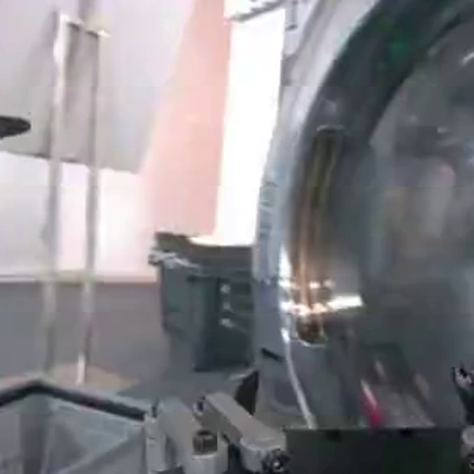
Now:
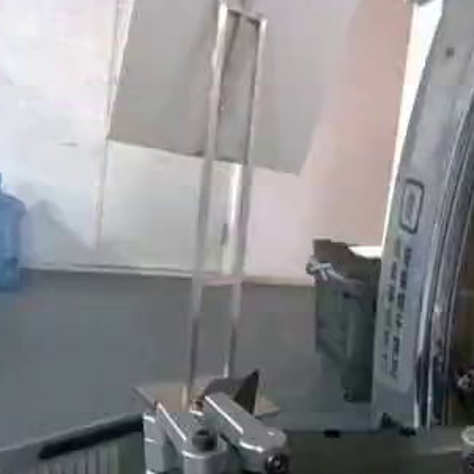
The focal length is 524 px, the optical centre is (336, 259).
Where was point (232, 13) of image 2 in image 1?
[72, 26]
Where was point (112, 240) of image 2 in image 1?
out of view
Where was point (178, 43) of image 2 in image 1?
[20, 50]
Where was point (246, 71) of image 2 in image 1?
[87, 78]
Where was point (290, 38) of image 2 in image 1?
[128, 50]
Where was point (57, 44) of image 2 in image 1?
out of view
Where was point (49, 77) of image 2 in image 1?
out of view
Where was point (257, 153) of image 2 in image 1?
[101, 154]
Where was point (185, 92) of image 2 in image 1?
[27, 96]
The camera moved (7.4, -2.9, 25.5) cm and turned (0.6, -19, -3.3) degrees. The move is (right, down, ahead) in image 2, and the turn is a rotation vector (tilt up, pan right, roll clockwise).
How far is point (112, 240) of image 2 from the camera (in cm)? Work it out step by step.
Same point in image 1: out of view, so can't triangulate
Depth ~ 297.6 cm
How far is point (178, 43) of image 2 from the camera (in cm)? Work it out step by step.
Same point in image 1: (20, 50)
Lens distortion: too large to triangulate
Depth ~ 121.9 cm
